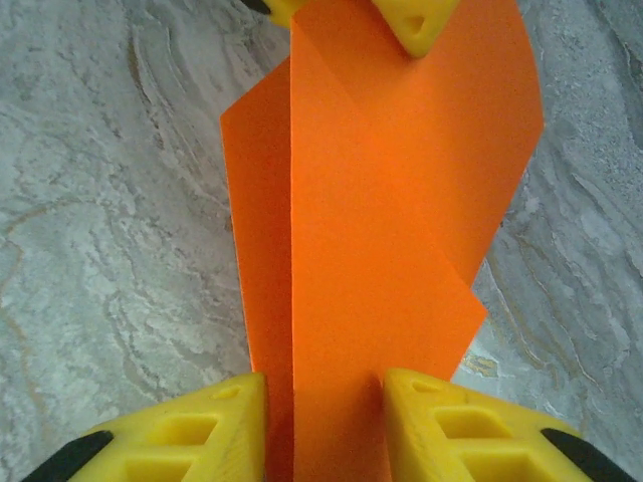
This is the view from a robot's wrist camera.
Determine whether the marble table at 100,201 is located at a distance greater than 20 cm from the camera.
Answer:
no
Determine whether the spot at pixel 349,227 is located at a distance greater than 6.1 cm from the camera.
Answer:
yes
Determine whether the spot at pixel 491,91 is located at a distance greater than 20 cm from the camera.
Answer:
no
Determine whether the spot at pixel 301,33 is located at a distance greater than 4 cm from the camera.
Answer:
yes
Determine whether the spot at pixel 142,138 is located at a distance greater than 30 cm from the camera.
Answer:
no
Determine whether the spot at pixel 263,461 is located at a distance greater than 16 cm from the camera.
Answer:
no
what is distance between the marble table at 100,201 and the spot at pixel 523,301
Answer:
14.0 cm
